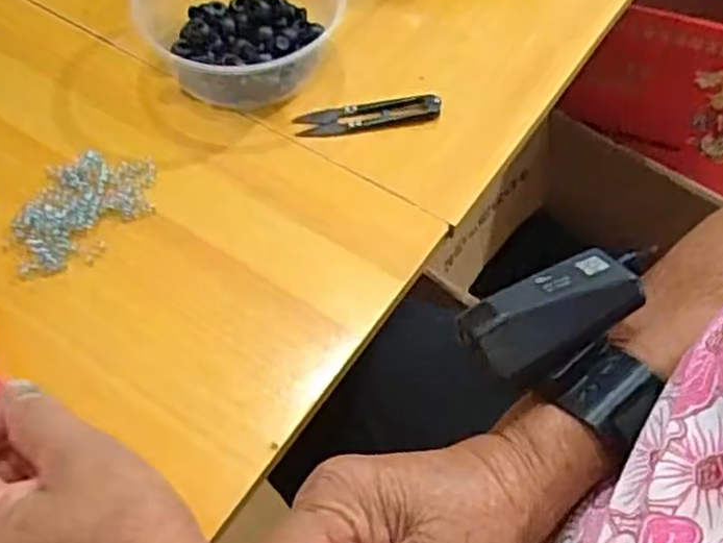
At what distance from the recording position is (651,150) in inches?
39.47

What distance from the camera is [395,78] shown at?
59.8 cm

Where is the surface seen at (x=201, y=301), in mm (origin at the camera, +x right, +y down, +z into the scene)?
(-99, 19, 480)

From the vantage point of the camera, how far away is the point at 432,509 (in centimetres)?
26.8

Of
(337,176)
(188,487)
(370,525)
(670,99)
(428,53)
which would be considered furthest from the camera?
(670,99)

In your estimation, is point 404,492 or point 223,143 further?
point 223,143

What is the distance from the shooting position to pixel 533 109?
564mm

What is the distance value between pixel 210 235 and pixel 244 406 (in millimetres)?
123

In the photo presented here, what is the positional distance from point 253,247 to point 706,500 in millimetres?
328

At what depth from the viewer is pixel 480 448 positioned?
297 mm

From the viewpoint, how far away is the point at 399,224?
0.516 m

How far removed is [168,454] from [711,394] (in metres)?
0.286

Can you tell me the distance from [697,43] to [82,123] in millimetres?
662

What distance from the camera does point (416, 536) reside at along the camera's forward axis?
10.41 inches

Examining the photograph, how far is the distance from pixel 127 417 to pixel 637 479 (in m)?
0.284

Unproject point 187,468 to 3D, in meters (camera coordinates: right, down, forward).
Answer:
(-0.096, 0.108, 0.416)

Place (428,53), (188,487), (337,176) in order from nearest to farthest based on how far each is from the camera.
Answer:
(188,487) < (337,176) < (428,53)

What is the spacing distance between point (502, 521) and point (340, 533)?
6.0cm

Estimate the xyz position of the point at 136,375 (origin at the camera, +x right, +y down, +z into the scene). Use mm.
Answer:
(-132, 62, 451)

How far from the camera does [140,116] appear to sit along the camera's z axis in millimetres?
557

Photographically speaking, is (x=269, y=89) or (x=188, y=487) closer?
(x=188, y=487)

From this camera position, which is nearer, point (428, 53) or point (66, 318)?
point (66, 318)

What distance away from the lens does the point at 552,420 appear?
0.976 feet
